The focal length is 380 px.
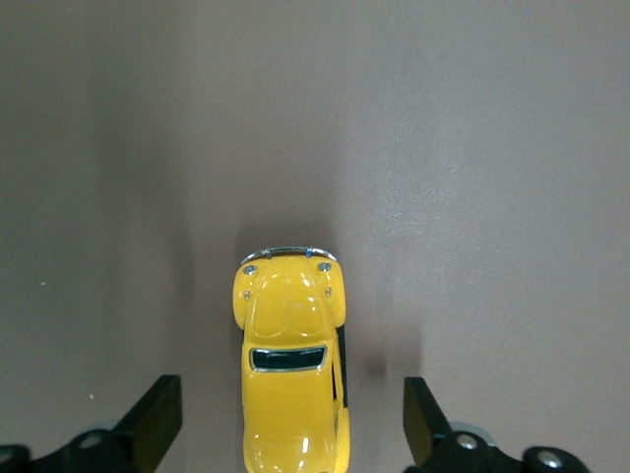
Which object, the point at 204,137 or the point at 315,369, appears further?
the point at 204,137

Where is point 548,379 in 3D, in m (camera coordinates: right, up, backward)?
(0.109, -0.066, -0.178)

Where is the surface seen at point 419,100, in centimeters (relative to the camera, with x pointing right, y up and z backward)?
(4.6, 6.4, -17.3)

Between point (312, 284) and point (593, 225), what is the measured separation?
134 millimetres

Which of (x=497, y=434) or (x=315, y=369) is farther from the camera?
(x=497, y=434)

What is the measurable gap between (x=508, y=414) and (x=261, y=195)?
6.13 inches

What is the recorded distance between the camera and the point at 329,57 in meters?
0.173

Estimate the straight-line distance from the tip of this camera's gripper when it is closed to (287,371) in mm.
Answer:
27

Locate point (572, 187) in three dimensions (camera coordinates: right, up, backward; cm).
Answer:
(11.7, 2.4, -17.3)

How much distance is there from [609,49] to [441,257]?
11.9 centimetres

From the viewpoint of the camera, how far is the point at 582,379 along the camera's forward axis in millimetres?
178

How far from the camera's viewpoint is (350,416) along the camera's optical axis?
0.595 ft

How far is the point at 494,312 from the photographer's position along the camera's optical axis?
0.177 m

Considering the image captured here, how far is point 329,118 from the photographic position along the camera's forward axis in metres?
0.174

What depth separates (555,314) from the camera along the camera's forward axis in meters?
0.177

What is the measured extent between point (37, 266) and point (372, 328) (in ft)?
0.533

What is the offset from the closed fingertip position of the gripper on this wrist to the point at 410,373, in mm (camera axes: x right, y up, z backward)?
(54, -1, -15)

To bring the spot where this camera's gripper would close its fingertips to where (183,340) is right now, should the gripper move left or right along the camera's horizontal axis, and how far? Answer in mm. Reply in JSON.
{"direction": "left", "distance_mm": 54}

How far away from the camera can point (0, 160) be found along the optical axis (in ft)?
0.587

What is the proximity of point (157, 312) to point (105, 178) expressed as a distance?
0.068m

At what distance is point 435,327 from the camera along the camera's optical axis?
0.585 feet

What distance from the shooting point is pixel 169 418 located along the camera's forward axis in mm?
139

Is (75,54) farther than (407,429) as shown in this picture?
Yes

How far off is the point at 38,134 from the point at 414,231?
0.182m

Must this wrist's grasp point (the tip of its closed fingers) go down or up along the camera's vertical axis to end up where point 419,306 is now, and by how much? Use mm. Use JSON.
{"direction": "up", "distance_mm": 31}
